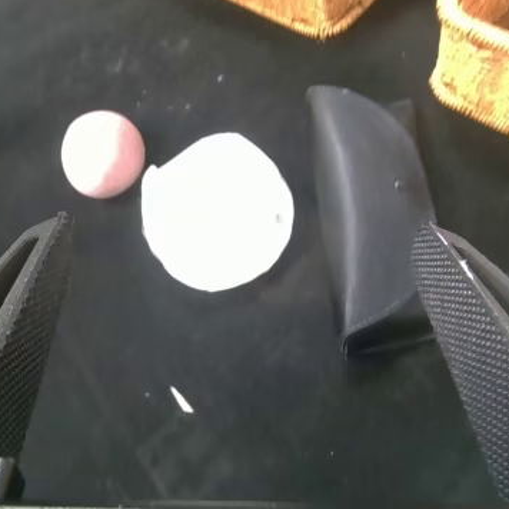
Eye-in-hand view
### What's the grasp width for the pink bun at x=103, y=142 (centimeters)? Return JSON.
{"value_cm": 6}

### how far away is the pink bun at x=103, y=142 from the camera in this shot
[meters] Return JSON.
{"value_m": 0.36}

